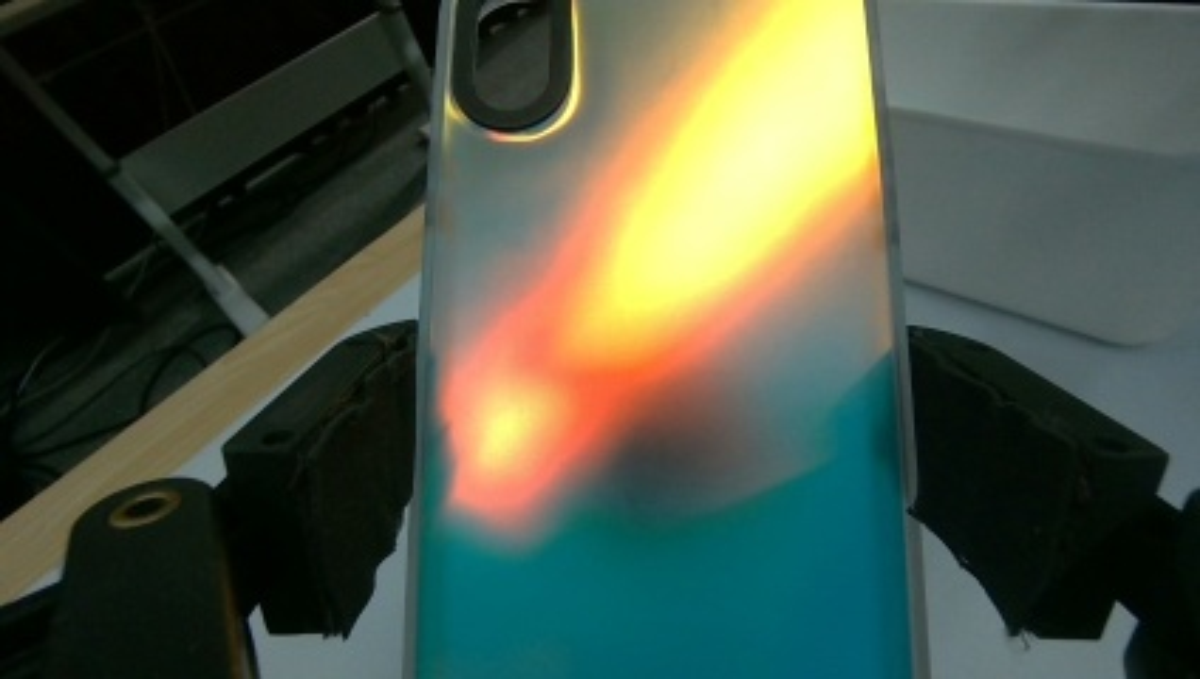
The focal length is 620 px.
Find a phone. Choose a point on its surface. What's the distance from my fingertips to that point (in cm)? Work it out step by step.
Where the fingertips would meet: pixel (652, 381), depth ≈ 11.4 cm
Phone: pixel (660, 524), depth ≈ 7.9 cm
Ahead = object depth - fingertip depth = 7.9 - 11.4 = -3.5 cm
Right of the fingertips ≈ -0.2 cm
Down from the fingertips ≈ 1.6 cm
Total distance = √(ahead² + right² + down²) = √((-3.5)² + (-0.2)² + 1.6²) = 3.9 cm
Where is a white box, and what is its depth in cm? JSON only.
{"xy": [1042, 91], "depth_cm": 28.3}
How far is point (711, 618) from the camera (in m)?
0.078
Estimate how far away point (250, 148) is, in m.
1.504
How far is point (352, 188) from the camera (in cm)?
184.0
